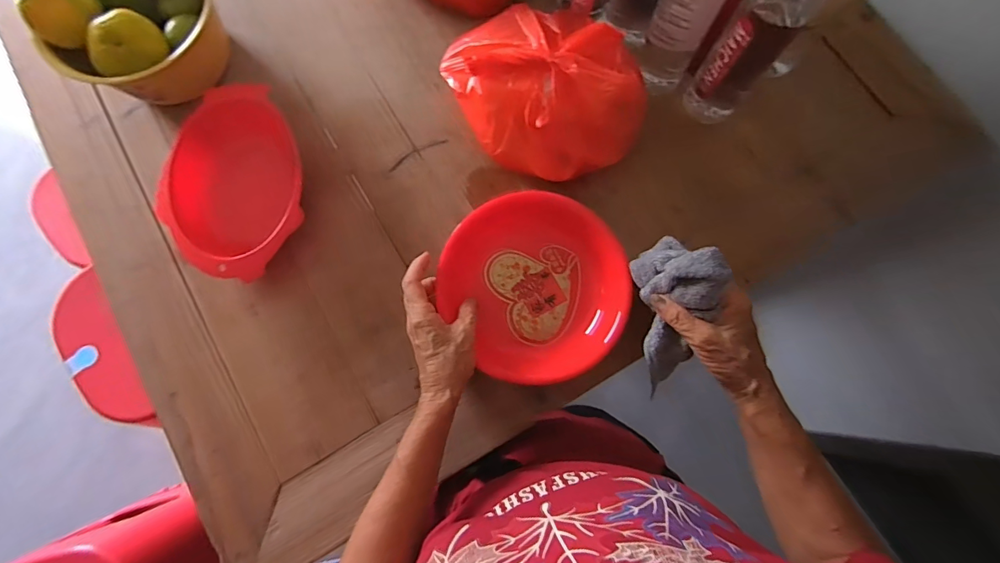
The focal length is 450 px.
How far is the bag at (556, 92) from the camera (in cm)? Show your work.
Edge pixels: (510, 6), (600, 169)
Real size ≈ 20.5 cm
Size in the image = √((600 − 510)² + (169 − 6)²) = 186 px
Depth = focal length × real size / size in the image = 450 × 20.5 / 186 = 49.6 cm
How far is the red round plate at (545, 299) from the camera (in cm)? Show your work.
Edge pixels: (434, 290), (633, 290)
Real size ≈ 20.3 cm
Size in the image = 633 − 434 = 199 px
Depth = focal length × real size / size in the image = 450 × 20.3 / 199 = 45.9 cm
